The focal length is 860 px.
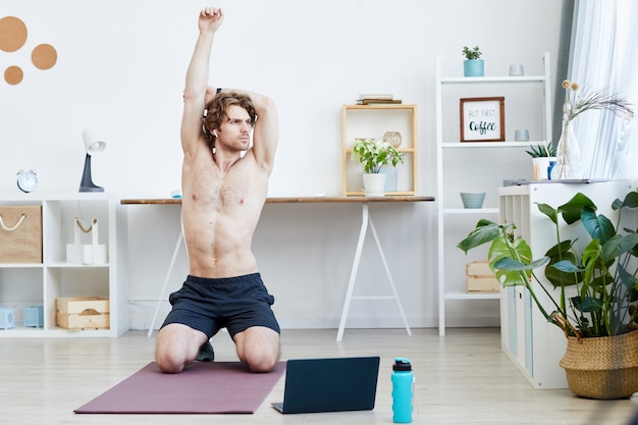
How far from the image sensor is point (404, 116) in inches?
192

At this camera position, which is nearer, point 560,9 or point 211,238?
point 211,238

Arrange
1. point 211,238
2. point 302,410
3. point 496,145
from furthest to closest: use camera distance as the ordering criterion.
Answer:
point 496,145, point 211,238, point 302,410

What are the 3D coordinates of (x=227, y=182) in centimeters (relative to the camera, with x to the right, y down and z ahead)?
(-39, -12, 365)

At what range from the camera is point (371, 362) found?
2.74 meters

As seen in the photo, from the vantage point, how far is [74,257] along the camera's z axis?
4707 mm

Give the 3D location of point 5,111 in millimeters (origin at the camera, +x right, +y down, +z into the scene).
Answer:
(-1816, -585, 4996)

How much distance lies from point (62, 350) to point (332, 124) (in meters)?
1.89

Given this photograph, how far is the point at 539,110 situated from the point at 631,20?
4.78 ft

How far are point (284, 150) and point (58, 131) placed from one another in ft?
4.32

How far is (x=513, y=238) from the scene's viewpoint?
3.43 meters

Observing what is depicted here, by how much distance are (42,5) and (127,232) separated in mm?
1401

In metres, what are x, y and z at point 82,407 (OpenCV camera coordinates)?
(-0.79, 0.65, 2.86)

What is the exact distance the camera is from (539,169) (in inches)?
143

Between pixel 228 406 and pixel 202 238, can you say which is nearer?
pixel 228 406

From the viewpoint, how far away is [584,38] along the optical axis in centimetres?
413

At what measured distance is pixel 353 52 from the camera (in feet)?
16.0

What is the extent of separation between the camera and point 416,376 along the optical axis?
341cm

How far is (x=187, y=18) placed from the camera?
194 inches

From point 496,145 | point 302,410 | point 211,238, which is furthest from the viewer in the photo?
point 496,145

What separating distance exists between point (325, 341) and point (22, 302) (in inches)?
73.6

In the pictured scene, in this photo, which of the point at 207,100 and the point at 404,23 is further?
the point at 404,23

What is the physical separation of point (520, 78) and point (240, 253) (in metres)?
1.93
